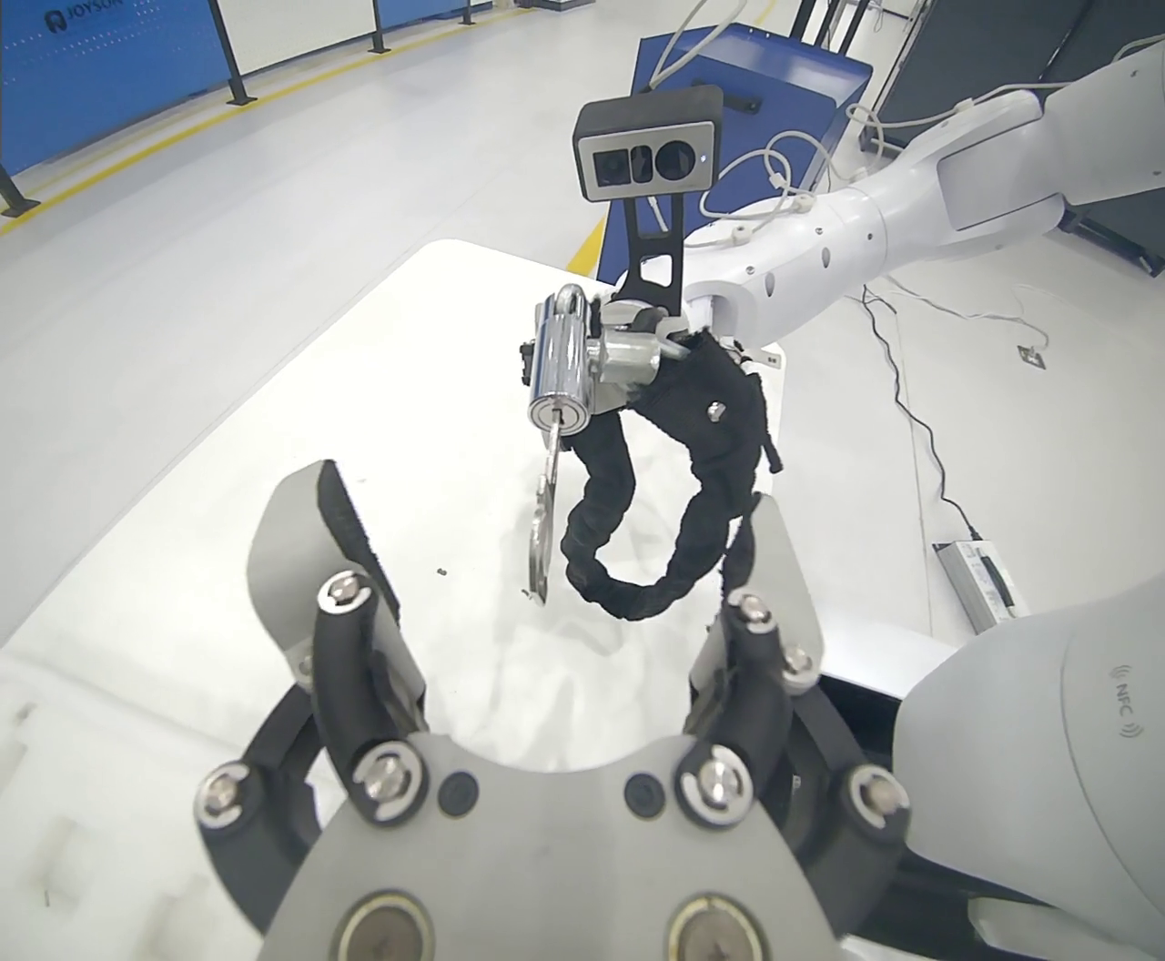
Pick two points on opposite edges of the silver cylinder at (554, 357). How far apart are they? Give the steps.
Real span: about 1.7 cm
Edge pixels: (533, 356), (588, 361)
Span in pixels = sqrt((588 - 533)^2 + (361 - 356)^2) = 55 px
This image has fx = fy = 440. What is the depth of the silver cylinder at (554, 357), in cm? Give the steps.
Distance from the camera = focal length * real span / span in pixels = 440 * 1.7 / 55 = 13.6 cm
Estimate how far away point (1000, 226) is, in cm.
31.0
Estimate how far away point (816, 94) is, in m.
0.727
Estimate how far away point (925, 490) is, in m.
1.333
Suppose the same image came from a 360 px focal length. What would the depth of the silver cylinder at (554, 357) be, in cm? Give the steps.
Distance from the camera = focal length * real span / span in pixels = 360 * 1.7 / 55 = 11.1 cm
